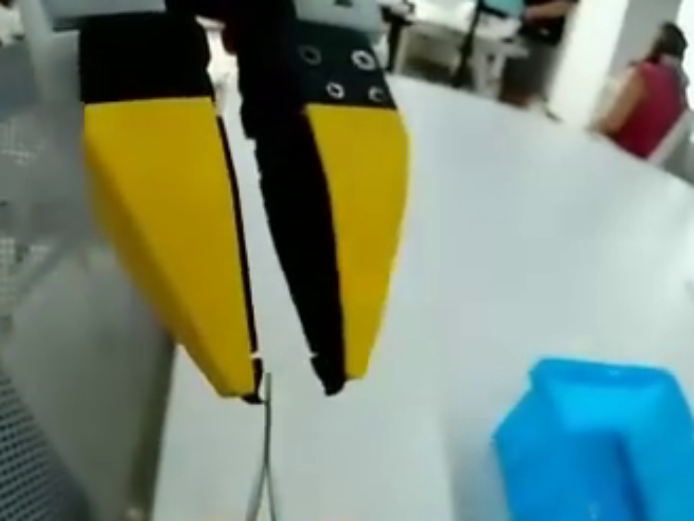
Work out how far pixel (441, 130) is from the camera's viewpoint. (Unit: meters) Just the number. 0.560
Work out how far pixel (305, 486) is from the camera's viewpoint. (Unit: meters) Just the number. 0.175
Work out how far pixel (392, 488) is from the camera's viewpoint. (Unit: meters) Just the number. 0.184
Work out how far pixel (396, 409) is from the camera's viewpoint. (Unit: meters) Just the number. 0.218
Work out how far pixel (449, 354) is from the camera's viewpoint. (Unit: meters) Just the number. 0.258
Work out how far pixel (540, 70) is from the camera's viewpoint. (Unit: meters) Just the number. 2.255
